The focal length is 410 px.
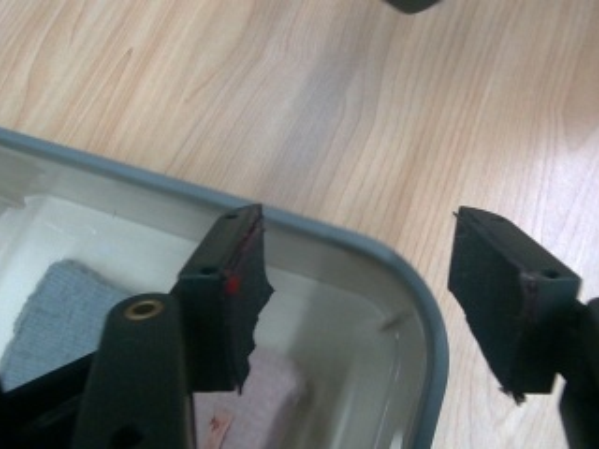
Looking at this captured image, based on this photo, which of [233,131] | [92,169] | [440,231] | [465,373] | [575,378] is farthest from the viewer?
[233,131]

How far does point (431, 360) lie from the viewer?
4.70 inches

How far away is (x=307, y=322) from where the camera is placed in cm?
20.9

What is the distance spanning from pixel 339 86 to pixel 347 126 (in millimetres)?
27

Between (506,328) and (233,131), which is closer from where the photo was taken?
(506,328)

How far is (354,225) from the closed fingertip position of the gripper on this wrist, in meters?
0.110

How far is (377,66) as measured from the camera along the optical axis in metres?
0.246

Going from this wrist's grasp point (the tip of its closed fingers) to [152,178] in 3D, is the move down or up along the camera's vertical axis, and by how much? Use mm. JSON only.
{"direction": "up", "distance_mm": 25}

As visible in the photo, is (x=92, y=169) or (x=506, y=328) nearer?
(x=506, y=328)

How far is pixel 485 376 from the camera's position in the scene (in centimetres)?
19.1

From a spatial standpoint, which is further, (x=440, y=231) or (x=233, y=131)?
(x=233, y=131)

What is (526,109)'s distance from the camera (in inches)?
8.77

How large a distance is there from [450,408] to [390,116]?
0.160m

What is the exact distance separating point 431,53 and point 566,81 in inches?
3.08

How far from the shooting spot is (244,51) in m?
0.266

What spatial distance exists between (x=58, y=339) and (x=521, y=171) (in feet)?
0.831

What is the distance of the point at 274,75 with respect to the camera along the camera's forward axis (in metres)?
0.257

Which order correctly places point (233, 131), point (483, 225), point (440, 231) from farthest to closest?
point (233, 131)
point (440, 231)
point (483, 225)

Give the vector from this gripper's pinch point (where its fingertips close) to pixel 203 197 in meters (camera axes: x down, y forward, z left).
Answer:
(-0.017, 0.030, 0.049)

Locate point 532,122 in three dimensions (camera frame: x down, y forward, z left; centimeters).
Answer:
(-5.7, 22.0, -13.1)

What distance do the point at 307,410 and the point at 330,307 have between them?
2.00 inches

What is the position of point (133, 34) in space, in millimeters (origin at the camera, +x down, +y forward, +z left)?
(-131, 286, 114)

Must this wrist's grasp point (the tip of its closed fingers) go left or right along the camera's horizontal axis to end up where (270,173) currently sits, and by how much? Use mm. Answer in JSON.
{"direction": "left", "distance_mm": 33}

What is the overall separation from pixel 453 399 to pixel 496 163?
12.6 centimetres

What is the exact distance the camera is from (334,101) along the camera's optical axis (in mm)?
245

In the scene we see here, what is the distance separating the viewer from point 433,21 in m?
0.248

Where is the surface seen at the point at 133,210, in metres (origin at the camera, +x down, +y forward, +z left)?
(-0.008, 0.230, 0.091)
